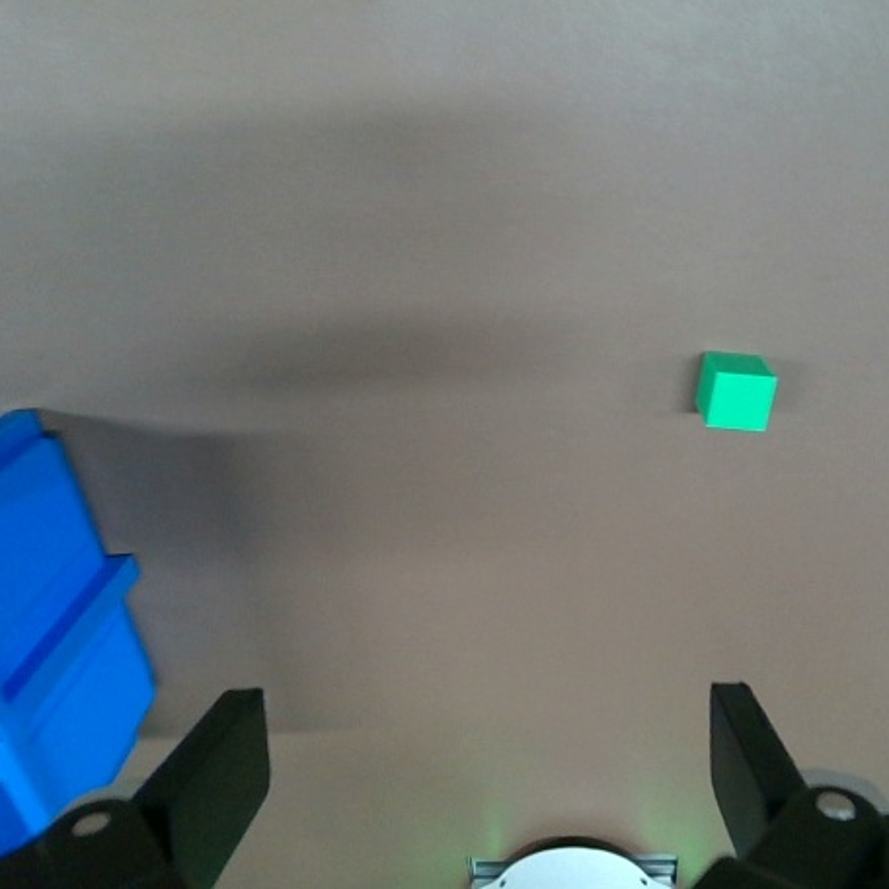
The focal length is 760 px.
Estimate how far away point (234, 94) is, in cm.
39.3
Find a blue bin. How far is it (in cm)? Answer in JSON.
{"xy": [30, 665], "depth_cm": 42.5}
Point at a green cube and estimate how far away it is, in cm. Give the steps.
Location: (735, 396)
Opposite edges: (699, 388), (775, 395)
Size in the image = √((775 - 699)² + (395 - 388)²) = 76 px
Physical size ≈ 4.3 cm
Distance from the camera = focal length · physical size / size in the image = 760 · 4.3 / 76 = 43.0 cm
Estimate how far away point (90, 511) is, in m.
0.509
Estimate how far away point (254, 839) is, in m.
0.660
